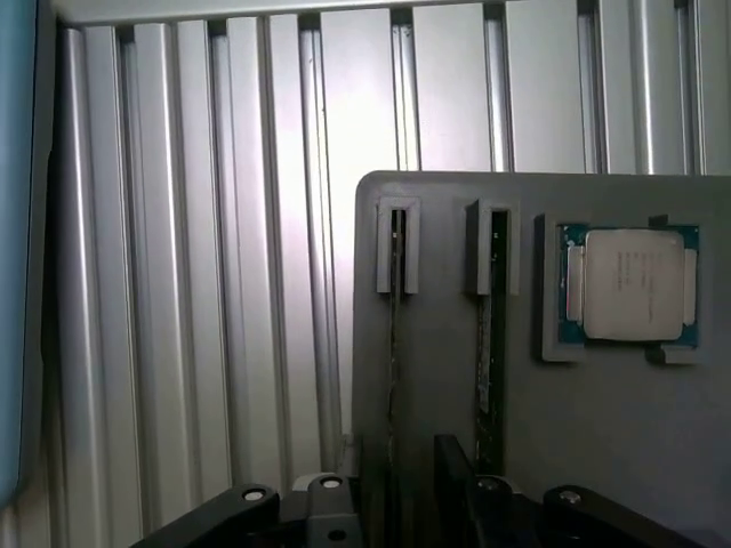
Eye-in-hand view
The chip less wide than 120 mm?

yes

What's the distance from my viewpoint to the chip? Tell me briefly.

Roughly 168 mm.

